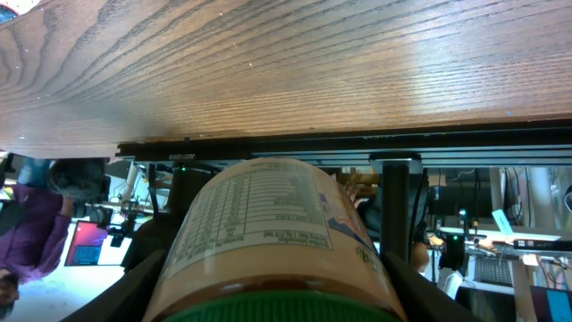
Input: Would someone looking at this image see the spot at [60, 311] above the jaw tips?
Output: Nope
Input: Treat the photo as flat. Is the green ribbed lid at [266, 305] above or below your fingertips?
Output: Below
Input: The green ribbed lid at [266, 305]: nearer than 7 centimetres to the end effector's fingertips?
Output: Yep
